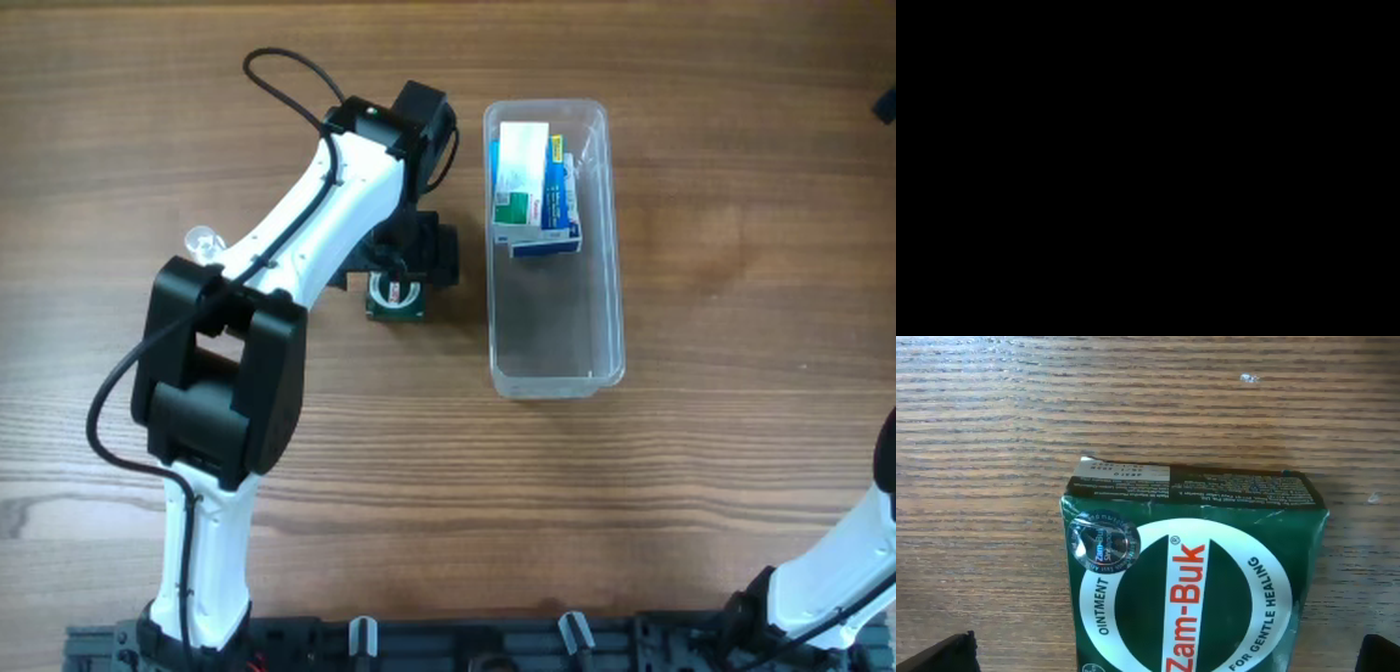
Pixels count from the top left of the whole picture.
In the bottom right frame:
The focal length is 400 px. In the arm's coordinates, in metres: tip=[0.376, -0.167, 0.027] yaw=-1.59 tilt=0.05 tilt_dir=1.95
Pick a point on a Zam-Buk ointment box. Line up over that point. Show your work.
Zam-Buk ointment box: pixel (1193, 587)
Where the gripper would land: (1168, 623)
Gap right in the image ≈ 0.006 m
Gap up in the image ≈ 0.012 m
Image right, in the arm's axes = (cos(yaw), sin(yaw)) = (cos(-1.59), sin(-1.59)) = (-0.019, -1.000)
Image up, in the arm's axes = (-sin(yaw), cos(yaw)) = (1.000, -0.019)
Move = gap right × image right + gap up × image up = 0.006 × (-0.019, -1.000) + 0.012 × (1.000, -0.019) = (0.012, -0.006) m
Goal = tip + move = (0.376, -0.167) + (0.012, -0.006) = (0.388, -0.173) m
Length of the move = √(0.012² + (-0.006)²) = 0.013 m
Lined up before moving (within 0.02 m)? 0.013 < 0.02, so yes
